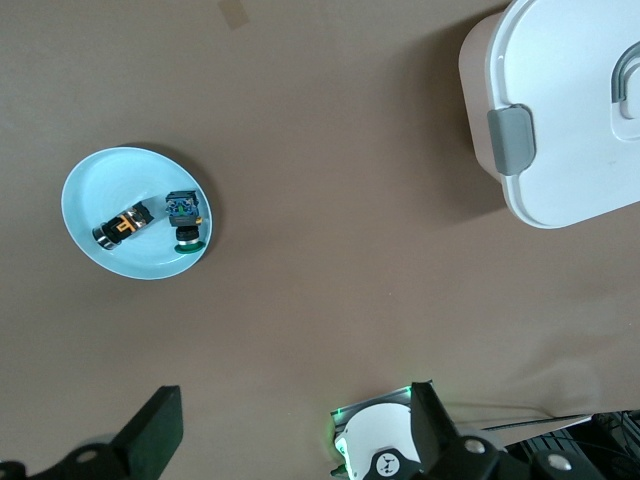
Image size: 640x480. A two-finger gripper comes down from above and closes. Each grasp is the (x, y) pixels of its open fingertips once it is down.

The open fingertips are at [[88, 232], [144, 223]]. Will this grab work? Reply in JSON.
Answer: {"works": false, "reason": "finger_hits_object"}

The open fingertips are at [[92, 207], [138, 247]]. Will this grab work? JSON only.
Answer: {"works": true}

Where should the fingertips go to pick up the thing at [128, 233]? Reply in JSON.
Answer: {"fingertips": [[112, 207], [139, 236]]}

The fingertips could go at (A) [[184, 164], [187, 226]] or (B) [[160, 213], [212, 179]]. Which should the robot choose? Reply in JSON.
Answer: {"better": "B", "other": "too_narrow"}

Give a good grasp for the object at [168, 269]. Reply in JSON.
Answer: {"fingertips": [[170, 238], [202, 262]]}

